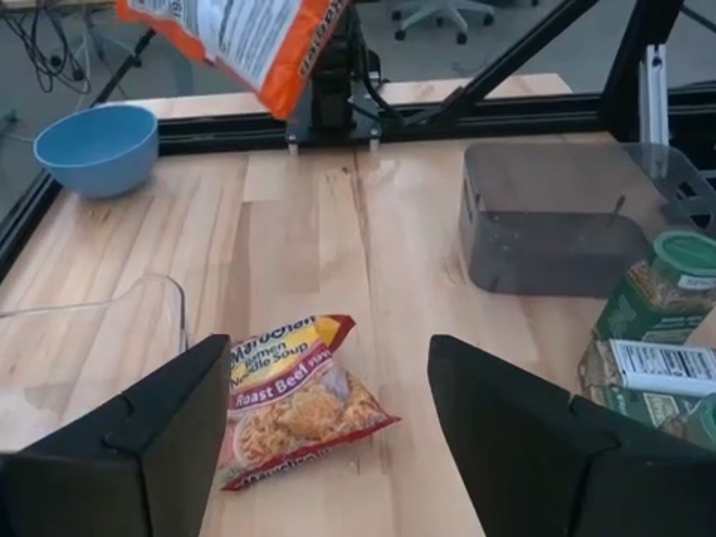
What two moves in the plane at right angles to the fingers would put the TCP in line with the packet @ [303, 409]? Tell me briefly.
0.0 inches left and 5.7 inches down, roughly.
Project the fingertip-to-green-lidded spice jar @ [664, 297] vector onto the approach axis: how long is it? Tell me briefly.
Something like 7.8 inches.
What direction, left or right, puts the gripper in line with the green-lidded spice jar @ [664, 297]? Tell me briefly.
Right!
